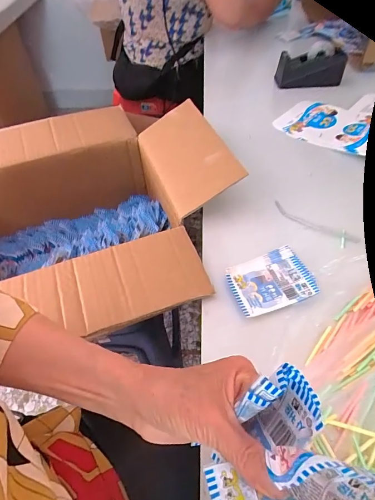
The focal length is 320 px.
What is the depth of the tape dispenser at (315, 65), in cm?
72.3
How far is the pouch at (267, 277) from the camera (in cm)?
41.7
